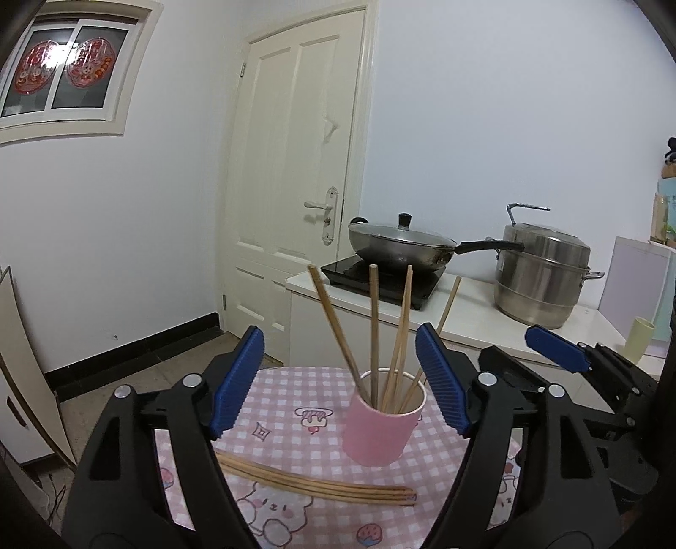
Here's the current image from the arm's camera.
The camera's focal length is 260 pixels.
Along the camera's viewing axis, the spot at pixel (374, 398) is 0.243 m out.
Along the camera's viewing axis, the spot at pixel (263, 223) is 1.321 m out.
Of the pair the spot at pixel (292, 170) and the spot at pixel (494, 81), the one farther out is the spot at pixel (292, 170).
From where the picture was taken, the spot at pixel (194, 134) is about 1.217 m away.
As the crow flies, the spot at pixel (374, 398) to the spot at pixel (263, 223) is 1.211 m.
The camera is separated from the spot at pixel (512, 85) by 0.649 m.
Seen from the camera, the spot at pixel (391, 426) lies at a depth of 0.218 m.
